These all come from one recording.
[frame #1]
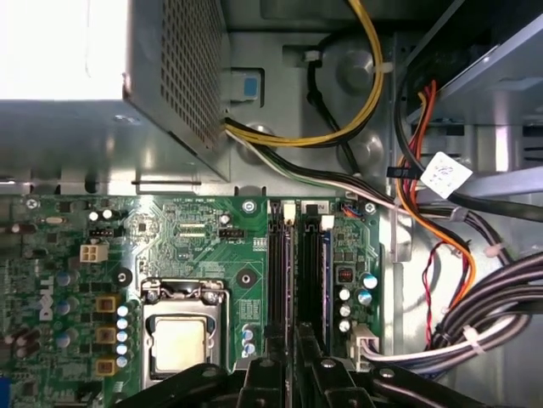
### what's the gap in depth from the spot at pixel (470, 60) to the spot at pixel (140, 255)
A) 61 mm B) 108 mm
A) 61 mm

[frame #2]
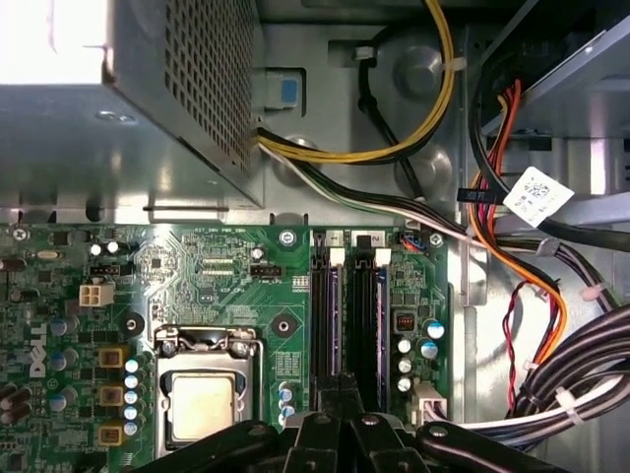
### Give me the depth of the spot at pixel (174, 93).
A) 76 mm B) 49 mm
A) 76 mm

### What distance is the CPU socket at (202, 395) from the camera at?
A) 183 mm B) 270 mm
A) 183 mm

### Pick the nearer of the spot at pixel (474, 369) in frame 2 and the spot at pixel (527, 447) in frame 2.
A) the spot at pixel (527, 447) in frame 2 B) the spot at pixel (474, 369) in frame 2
A) the spot at pixel (527, 447) in frame 2

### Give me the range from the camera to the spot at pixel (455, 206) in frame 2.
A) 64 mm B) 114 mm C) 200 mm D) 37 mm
C) 200 mm

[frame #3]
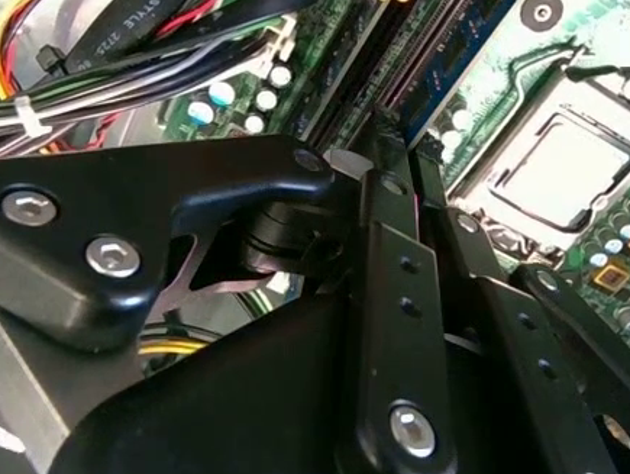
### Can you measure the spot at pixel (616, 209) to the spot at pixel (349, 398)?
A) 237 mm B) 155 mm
B) 155 mm

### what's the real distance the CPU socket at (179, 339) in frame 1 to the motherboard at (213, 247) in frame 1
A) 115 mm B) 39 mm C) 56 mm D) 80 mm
C) 56 mm

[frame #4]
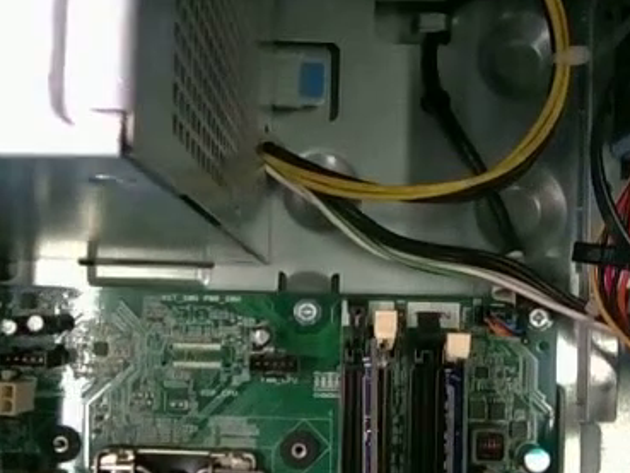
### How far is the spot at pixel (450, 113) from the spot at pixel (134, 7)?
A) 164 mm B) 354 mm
A) 164 mm

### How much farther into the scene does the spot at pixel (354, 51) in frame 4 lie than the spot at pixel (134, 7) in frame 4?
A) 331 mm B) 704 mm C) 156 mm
C) 156 mm

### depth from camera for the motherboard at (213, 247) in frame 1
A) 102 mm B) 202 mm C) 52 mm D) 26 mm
B) 202 mm

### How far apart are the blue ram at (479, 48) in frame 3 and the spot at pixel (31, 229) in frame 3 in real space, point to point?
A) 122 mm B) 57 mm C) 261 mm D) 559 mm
A) 122 mm

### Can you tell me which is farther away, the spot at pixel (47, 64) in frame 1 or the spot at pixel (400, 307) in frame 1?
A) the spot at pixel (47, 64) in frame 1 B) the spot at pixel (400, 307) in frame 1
B) the spot at pixel (400, 307) in frame 1

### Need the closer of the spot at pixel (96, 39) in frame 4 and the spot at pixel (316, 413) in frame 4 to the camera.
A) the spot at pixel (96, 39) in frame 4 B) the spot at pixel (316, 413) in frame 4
A) the spot at pixel (96, 39) in frame 4

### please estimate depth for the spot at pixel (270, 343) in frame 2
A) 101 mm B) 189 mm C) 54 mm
B) 189 mm

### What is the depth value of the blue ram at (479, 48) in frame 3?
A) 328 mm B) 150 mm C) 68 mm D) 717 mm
B) 150 mm

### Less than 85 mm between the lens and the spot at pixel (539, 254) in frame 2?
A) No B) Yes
A) No

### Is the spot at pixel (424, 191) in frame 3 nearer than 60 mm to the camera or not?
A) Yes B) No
B) No

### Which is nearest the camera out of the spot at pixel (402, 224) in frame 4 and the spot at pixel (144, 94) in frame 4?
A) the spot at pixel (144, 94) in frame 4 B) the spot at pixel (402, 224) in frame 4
A) the spot at pixel (144, 94) in frame 4

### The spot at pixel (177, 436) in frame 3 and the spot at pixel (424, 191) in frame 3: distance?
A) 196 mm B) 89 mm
B) 89 mm

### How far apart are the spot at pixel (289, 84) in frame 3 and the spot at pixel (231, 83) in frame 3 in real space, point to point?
18 mm.

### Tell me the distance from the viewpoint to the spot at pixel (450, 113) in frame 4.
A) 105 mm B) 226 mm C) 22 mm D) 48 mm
B) 226 mm

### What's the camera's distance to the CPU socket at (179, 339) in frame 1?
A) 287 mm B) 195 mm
B) 195 mm

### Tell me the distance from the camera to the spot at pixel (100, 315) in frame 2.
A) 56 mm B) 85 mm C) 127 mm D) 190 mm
D) 190 mm

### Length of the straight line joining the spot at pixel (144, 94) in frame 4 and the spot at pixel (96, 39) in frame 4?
8 mm.

